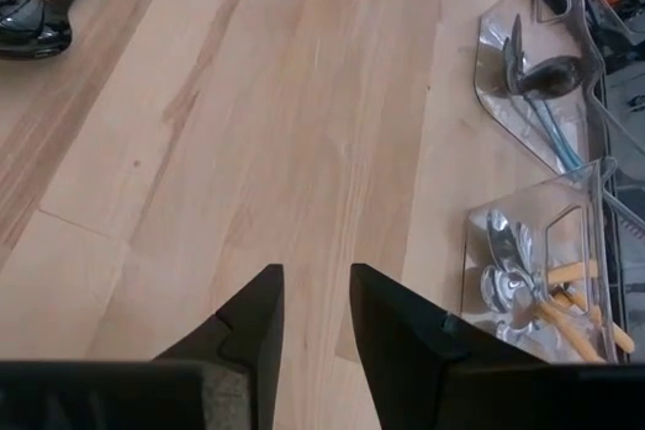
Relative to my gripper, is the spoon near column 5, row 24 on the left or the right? Left, I think.
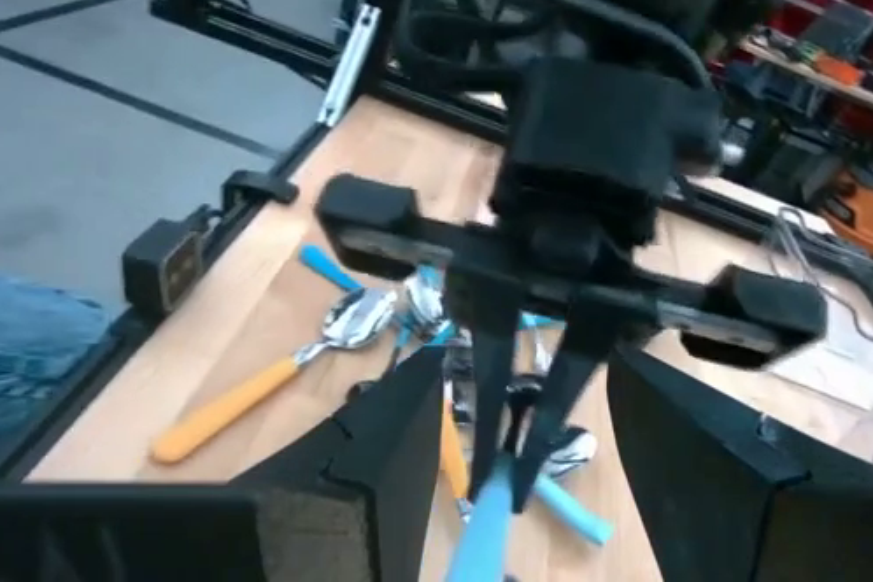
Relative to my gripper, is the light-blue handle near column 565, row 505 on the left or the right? Right, I think.
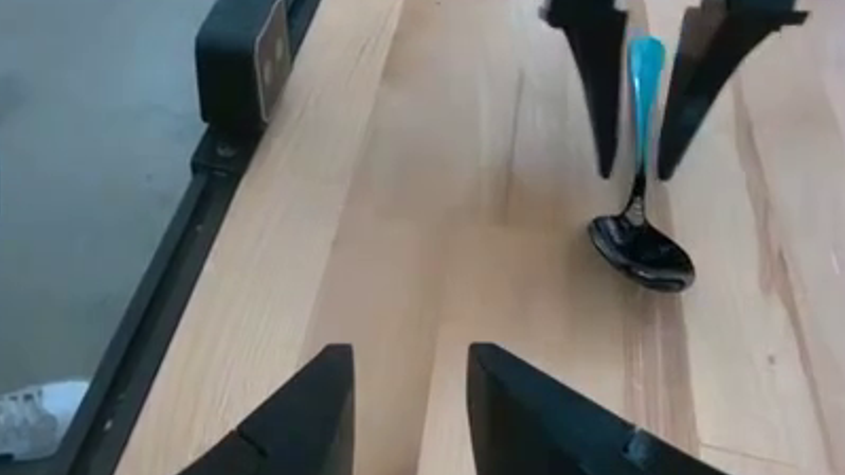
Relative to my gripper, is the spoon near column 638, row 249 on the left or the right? Right, I think.
